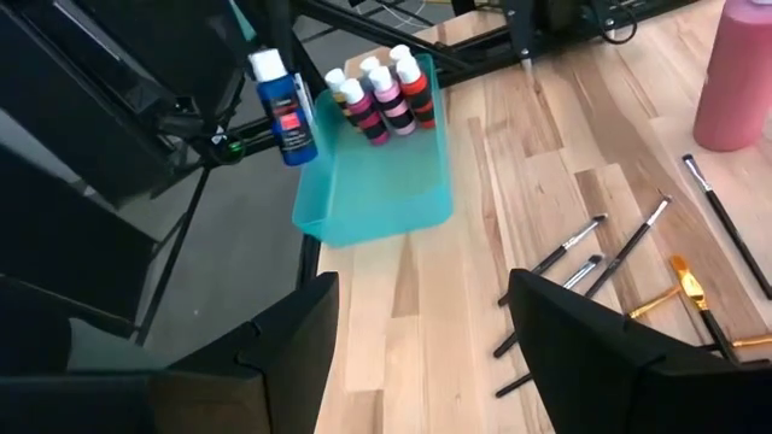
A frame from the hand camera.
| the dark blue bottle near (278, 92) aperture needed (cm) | 2.6 |
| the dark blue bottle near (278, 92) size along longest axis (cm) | 9.8 |
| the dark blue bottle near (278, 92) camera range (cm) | 32.7 |
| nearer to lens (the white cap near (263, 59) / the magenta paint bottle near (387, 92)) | white cap |
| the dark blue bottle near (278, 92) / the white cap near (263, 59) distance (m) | 0.027 |
